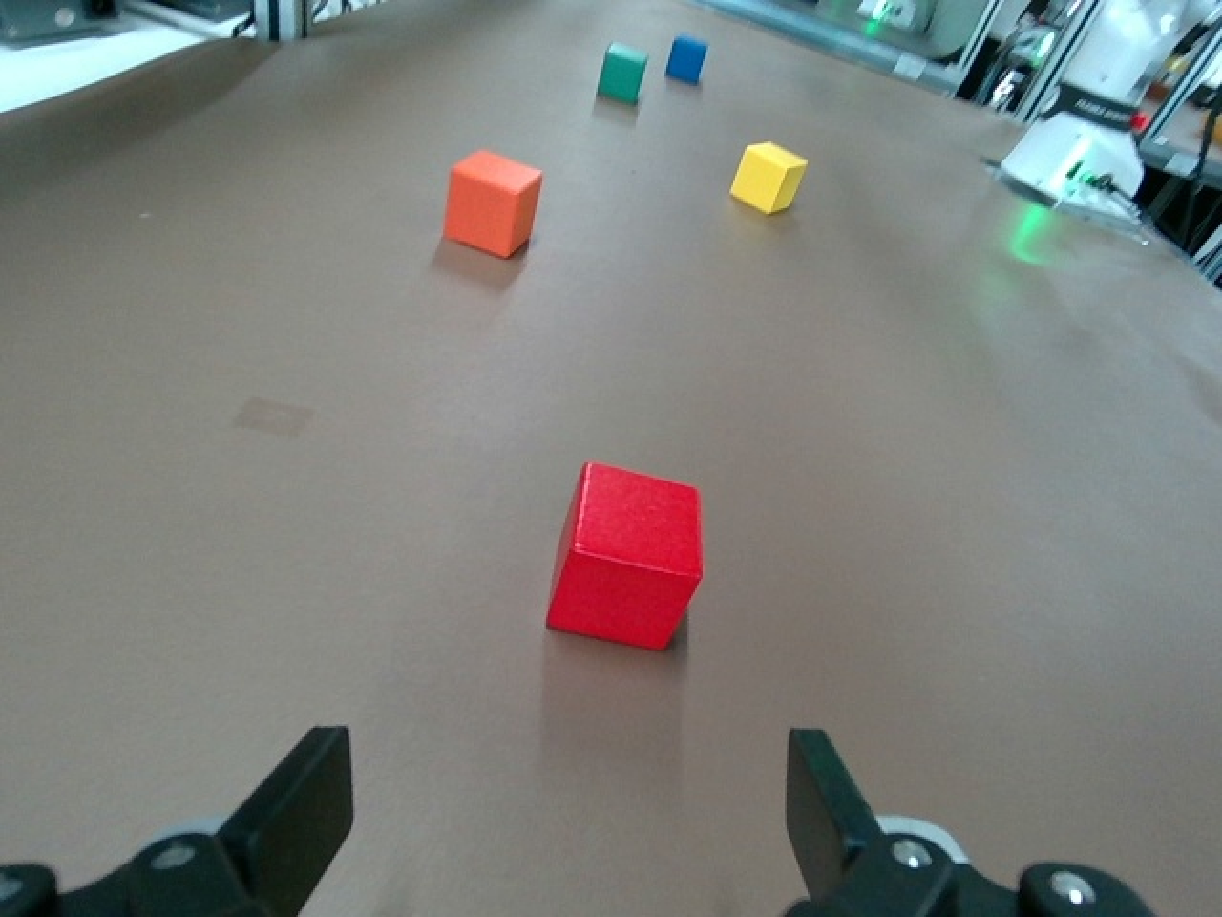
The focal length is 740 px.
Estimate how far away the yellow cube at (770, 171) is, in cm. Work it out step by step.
True size ~ 6.3 cm
Edges: (756, 207), (780, 147)
Apparent size = sqrt((780 - 756)**2 + (207 - 147)**2) = 65 px
Depth = focal length * true size / apparent size = 740 * 6.3 / 65 = 71.7 cm
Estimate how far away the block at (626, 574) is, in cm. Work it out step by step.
True size ~ 6.5 cm
Edges: (612, 639), (648, 477)
Apparent size = sqrt((648 - 612)**2 + (639 - 477)**2) = 166 px
Depth = focal length * true size / apparent size = 740 * 6.5 / 166 = 29.0 cm
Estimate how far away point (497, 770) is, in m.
0.243
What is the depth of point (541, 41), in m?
1.038
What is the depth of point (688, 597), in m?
0.274
